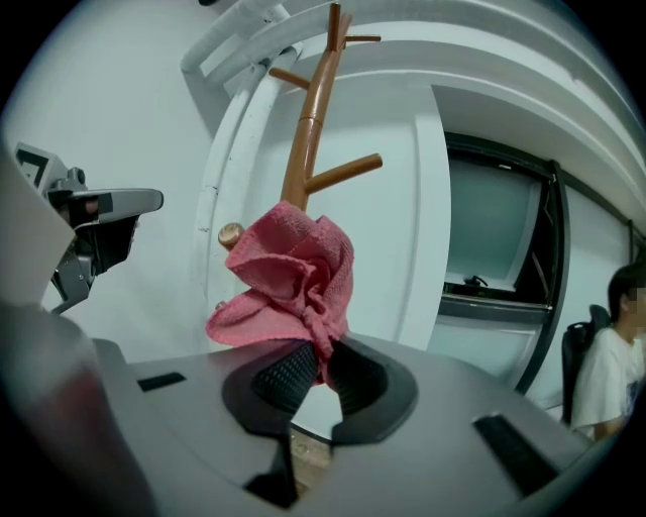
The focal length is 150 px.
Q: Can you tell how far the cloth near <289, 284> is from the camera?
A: 101 mm
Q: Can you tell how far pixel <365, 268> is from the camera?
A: 463 mm
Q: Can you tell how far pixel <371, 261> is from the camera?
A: 455 mm
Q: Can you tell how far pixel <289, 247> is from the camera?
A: 104 mm
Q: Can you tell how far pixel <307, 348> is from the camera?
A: 86 mm
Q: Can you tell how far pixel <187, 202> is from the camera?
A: 572 mm
